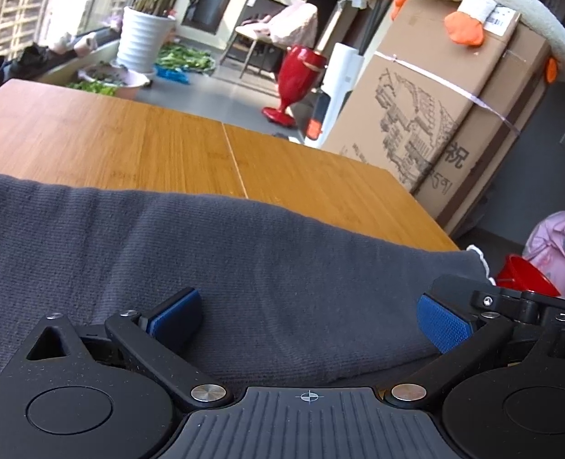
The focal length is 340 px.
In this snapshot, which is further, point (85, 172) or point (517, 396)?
point (85, 172)

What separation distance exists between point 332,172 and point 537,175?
7.010 ft

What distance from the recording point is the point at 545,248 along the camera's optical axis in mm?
1030

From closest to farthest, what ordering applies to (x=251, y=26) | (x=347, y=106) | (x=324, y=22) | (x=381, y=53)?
(x=381, y=53) < (x=347, y=106) < (x=251, y=26) < (x=324, y=22)

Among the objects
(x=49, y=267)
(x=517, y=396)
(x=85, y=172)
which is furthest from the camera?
(x=85, y=172)

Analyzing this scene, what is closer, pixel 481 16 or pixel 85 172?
pixel 85 172

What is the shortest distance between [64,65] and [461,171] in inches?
57.88

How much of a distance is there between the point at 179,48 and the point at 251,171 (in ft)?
9.68

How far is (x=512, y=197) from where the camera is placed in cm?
185.7

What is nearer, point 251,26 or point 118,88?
point 118,88

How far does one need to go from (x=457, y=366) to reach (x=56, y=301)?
144mm

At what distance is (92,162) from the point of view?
0.22 meters

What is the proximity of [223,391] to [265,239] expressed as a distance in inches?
5.03

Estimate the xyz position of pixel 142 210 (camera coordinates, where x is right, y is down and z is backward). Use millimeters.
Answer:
(-71, -9, -162)

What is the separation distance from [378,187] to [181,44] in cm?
316.1

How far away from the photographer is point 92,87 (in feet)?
3.76

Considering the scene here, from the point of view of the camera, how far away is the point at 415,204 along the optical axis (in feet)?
1.39

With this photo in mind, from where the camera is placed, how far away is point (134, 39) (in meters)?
1.49

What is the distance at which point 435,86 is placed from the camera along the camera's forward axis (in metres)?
0.57

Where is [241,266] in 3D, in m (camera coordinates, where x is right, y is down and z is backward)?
(-0.021, 0.019, -0.172)

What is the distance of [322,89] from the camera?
4.556 ft

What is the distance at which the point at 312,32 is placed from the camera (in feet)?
8.94

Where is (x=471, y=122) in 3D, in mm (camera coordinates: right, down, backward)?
(346, -196, -537)
